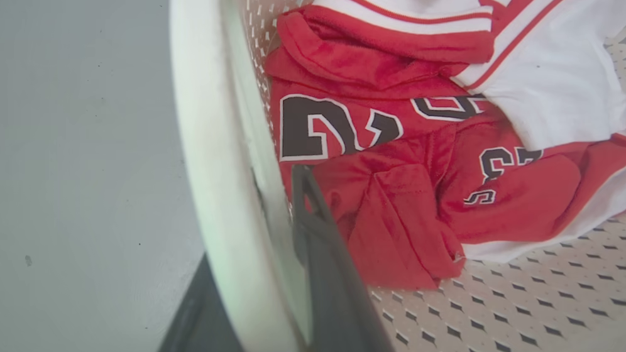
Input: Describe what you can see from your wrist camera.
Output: You are looking down at a pale basket with small diamond-shaped holes, holding a pile of red and white clothing with dark lettering or numbers on it. The basket's thick rim cuts across the view, with dark gripper fingers around it. To the left is a plain grey surface.
Input: What's the depth of the spot at pixel (x=342, y=165) in this frame? In centimeters, please.
Output: 24.0 cm
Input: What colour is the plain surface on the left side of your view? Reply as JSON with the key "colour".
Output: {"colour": "grey"}
Input: distance from camera to the spot at (x=386, y=190)? In centimeters, please.
Output: 23.3 cm
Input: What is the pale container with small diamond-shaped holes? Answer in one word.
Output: Basket
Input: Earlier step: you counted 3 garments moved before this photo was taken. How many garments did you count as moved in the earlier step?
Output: I counted 3 garments as moved.
